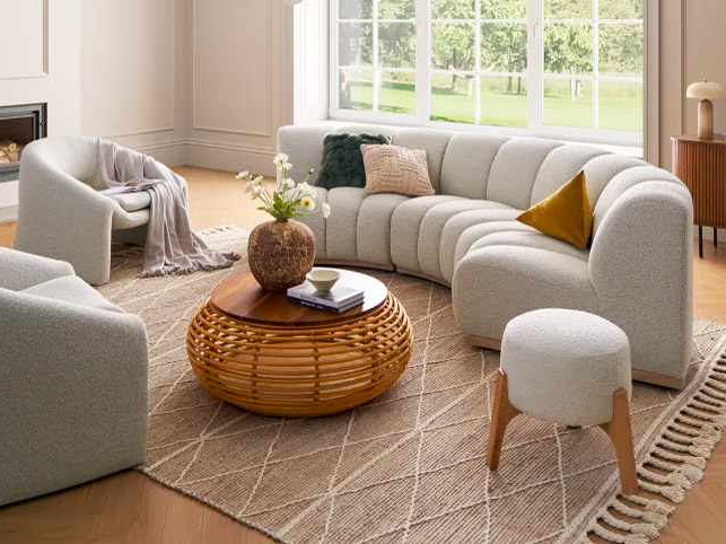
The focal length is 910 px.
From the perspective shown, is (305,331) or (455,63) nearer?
(305,331)

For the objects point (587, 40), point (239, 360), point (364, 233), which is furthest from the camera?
point (587, 40)

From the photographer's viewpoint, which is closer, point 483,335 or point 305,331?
point 305,331

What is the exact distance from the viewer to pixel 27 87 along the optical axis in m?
6.88

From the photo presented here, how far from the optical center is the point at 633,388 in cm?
379

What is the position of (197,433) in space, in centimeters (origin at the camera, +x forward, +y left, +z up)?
(333, 61, -59)

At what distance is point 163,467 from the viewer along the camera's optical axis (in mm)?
3084

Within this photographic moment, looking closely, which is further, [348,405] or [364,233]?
[364,233]

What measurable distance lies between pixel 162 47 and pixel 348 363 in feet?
20.9

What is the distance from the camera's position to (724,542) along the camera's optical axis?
104 inches

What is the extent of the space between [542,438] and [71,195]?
3180 mm

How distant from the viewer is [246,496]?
9.51 ft

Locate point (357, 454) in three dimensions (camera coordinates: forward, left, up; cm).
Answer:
(318, 2, -63)

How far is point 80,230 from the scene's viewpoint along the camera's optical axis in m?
5.23

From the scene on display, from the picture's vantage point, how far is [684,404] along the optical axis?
361 centimetres

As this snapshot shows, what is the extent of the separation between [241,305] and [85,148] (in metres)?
2.74

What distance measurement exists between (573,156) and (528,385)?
2.17m

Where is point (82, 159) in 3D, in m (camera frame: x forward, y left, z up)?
(5.83, 1.79, 0.72)

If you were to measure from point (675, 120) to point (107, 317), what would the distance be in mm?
4539

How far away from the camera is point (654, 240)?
364 cm

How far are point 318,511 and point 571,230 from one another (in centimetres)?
204

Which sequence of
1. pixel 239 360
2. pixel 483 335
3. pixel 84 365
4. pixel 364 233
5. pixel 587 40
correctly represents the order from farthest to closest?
pixel 587 40
pixel 364 233
pixel 483 335
pixel 239 360
pixel 84 365

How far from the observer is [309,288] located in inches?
146
